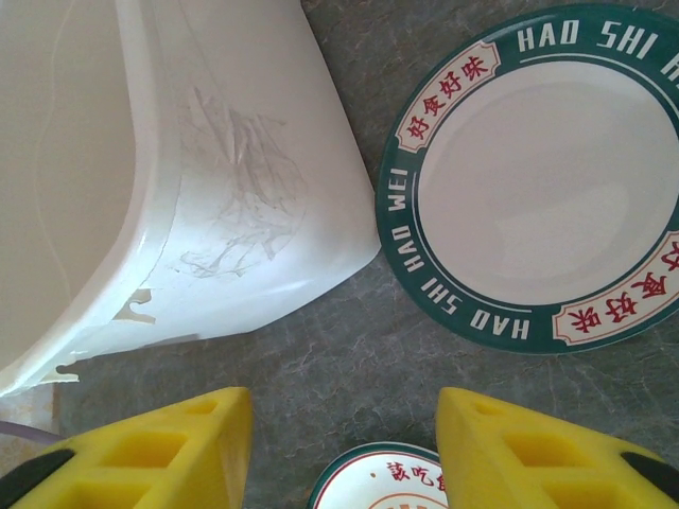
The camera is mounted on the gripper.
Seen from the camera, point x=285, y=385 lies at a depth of 334 mm.
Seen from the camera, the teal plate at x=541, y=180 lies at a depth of 221 mm.
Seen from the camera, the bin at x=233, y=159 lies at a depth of 178 mm.
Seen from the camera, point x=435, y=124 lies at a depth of 259 mm.
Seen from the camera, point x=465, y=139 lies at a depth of 248 mm.
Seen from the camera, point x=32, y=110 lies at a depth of 339 mm.
